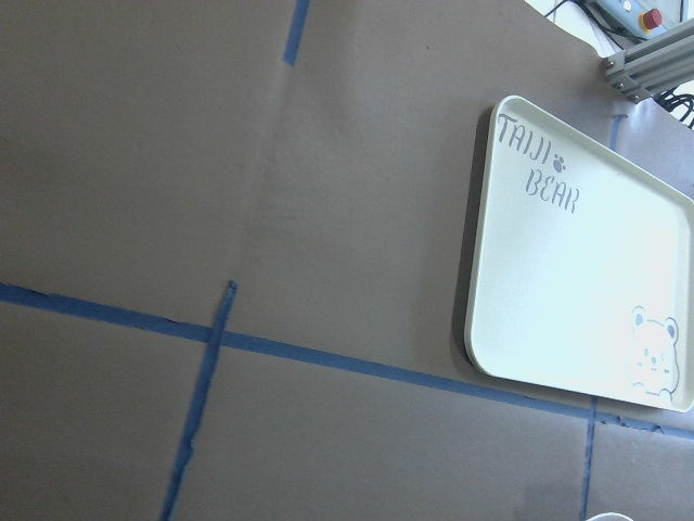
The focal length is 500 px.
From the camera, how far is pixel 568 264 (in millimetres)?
502

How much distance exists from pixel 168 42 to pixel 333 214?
161 millimetres

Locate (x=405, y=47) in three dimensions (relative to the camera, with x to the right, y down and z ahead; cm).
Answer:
(4.9, -18.5, 43.1)

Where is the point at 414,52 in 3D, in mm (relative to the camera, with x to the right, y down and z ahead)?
(58, -182, 436)

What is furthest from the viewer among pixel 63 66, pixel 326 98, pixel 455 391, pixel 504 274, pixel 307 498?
pixel 504 274

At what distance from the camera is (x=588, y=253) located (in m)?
0.52

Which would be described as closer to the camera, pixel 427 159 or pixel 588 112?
pixel 427 159

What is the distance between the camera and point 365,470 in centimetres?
37.3

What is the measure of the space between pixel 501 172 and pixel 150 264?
318 millimetres

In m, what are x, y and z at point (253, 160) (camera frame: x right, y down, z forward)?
(-0.066, -0.073, 0.355)

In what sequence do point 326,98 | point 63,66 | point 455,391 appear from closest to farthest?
point 63,66 → point 326,98 → point 455,391

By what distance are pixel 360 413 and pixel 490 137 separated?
27.3 centimetres

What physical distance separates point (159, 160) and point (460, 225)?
250 mm

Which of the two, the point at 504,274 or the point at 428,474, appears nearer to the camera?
the point at 428,474

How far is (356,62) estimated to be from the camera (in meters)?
0.40

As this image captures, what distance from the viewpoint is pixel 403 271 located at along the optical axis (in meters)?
0.41

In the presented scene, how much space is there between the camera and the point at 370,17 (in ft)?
1.36

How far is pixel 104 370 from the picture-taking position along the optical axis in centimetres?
29.7

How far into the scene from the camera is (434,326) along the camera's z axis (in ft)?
1.37

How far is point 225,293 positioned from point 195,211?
58 millimetres

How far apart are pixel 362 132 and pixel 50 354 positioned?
265 millimetres

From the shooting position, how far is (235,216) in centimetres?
34.4

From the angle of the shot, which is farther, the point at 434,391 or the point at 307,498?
the point at 434,391
